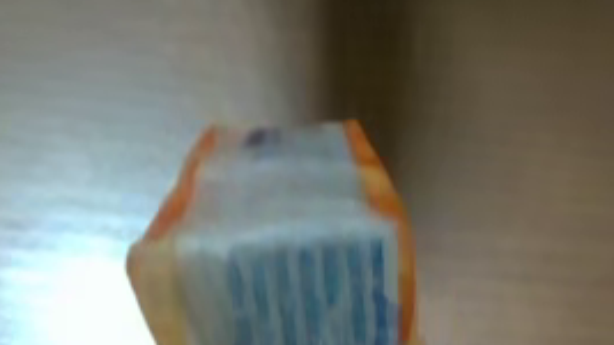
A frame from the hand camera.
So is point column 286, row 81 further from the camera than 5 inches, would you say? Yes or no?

Yes

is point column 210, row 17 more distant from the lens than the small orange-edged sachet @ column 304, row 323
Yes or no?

Yes

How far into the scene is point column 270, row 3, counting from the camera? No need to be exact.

It's about 6 inches away.

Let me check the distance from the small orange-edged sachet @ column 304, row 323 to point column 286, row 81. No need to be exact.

Approximately 4 inches.

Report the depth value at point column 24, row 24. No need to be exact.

The camera is 6 inches from point column 24, row 24.

